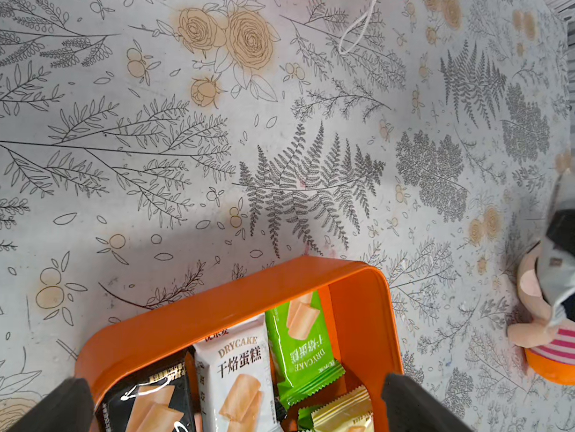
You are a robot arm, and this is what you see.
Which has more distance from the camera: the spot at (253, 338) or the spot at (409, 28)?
The spot at (409, 28)
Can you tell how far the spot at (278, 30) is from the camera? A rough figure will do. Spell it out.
Twenty-four centimetres
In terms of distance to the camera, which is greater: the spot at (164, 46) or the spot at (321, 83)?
The spot at (321, 83)
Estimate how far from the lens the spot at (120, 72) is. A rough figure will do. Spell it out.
Seventeen centimetres
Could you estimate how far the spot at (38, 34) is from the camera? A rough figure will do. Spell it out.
Fourteen centimetres
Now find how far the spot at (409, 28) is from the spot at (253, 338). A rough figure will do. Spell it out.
Thirty-three centimetres
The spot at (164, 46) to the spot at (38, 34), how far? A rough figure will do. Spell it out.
Seven centimetres
